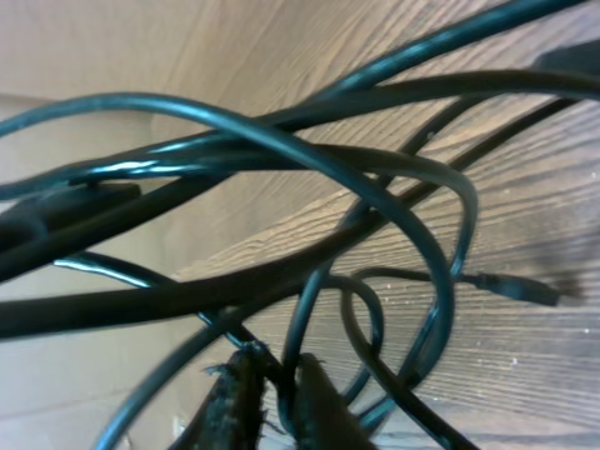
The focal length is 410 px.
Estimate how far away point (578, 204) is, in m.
0.189
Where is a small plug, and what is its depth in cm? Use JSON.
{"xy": [525, 290], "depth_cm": 21.1}
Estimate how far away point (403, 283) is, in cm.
28.9
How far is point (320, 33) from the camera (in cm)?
36.0
